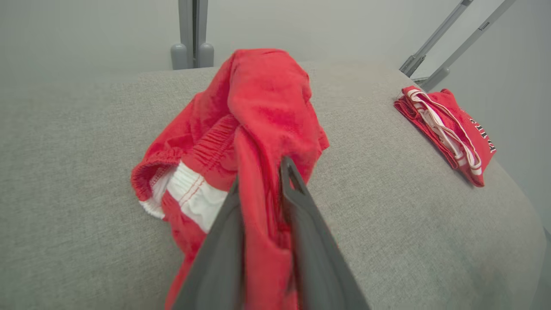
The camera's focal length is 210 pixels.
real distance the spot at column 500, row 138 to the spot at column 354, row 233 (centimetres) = 91.3
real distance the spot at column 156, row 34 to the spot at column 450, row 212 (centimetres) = 64.3
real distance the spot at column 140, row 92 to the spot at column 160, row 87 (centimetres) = 2.4
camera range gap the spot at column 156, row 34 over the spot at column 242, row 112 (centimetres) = 37.4
